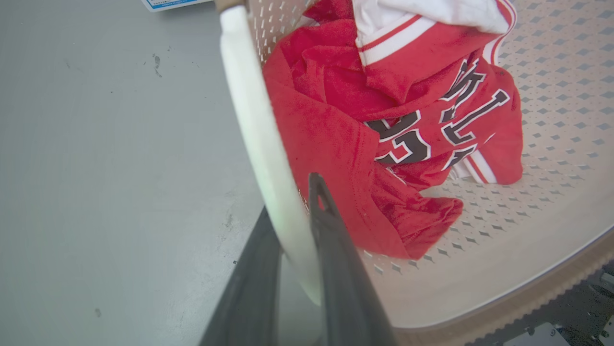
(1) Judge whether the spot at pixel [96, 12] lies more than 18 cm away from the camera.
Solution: Yes.
